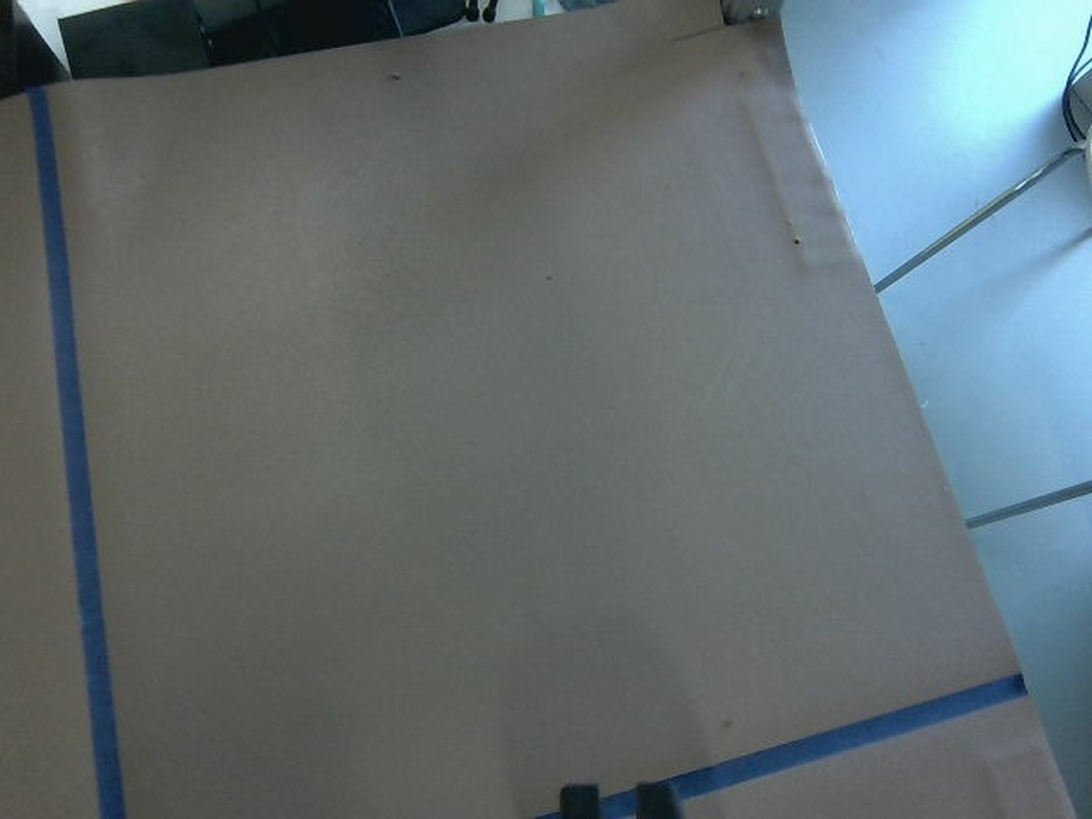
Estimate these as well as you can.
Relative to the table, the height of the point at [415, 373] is 0.000 m.
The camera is 0.371 m above the table.
